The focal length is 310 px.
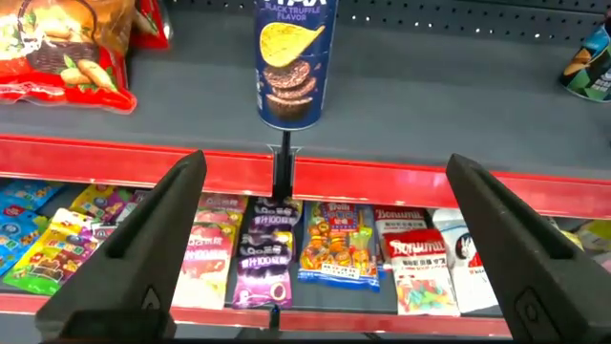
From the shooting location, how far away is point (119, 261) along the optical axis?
77 mm

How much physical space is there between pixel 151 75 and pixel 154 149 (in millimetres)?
114

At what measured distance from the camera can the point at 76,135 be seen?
0.274 metres

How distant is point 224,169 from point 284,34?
12.4 cm

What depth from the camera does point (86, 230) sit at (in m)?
0.631

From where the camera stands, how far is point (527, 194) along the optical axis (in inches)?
11.67

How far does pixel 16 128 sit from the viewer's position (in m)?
0.272

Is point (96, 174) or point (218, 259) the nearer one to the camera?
point (96, 174)

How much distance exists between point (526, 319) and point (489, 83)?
0.396 metres

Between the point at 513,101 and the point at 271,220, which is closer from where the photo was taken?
the point at 513,101

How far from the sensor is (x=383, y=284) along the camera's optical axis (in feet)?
2.066

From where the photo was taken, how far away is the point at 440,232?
68.0 cm

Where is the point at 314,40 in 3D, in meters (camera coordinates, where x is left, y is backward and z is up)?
(-0.006, -0.238, 0.104)

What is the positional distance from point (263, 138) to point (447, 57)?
0.311 meters

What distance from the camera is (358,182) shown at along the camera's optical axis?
0.286 metres

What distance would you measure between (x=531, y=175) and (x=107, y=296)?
1.115 feet

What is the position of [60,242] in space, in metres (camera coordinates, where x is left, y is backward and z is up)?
(0.482, -0.611, -0.126)

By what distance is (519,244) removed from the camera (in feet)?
0.281

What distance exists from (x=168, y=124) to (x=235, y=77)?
10.1 cm

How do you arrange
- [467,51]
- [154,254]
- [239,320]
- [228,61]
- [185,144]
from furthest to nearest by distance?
1. [239,320]
2. [467,51]
3. [228,61]
4. [185,144]
5. [154,254]

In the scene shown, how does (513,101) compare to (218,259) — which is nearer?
(513,101)

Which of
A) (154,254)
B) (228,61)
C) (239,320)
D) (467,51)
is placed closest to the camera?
(154,254)

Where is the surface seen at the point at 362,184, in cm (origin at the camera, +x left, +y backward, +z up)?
(-5.1, -28.7, -0.6)
